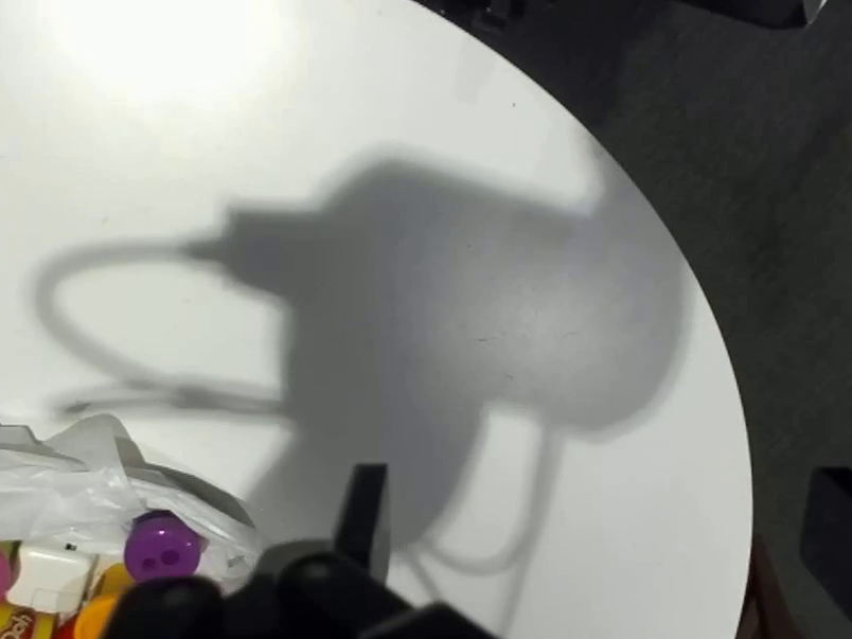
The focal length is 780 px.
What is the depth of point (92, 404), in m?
0.497
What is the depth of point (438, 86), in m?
0.485
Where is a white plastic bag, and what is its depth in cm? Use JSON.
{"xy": [20, 515], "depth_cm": 44.9}
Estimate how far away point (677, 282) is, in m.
0.571
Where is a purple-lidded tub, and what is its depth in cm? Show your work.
Location: (164, 546)
Edge pixels: (124, 550), (203, 538)
Size in the image = sqrt((203 - 124)**2 + (550 - 538)**2) = 80 px
Actual size ~ 4.7 cm
Distance = focal length * actual size / size in the image = 780 * 4.7 / 80 = 45.8 cm
